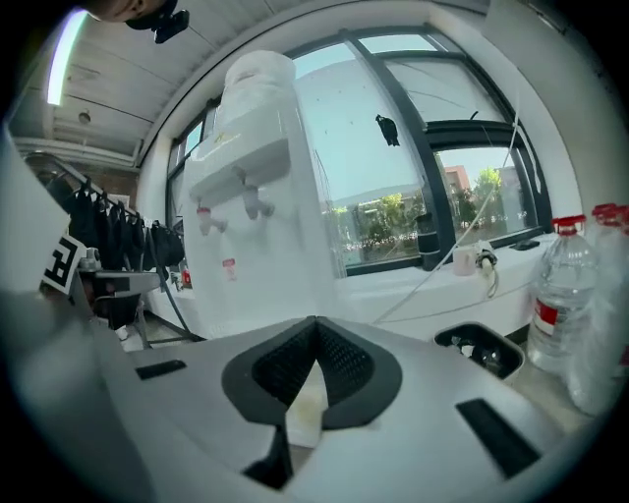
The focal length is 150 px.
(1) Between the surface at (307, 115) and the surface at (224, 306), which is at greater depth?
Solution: Of the surface at (307, 115) and the surface at (224, 306), the one sitting further away is the surface at (307, 115).
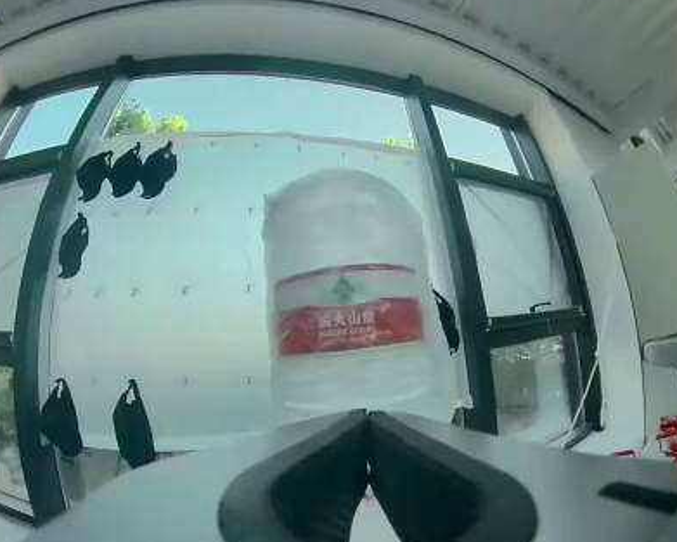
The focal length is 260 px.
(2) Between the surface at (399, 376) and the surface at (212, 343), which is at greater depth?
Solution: Of the surface at (399, 376) and the surface at (212, 343), the one sitting further away is the surface at (212, 343).
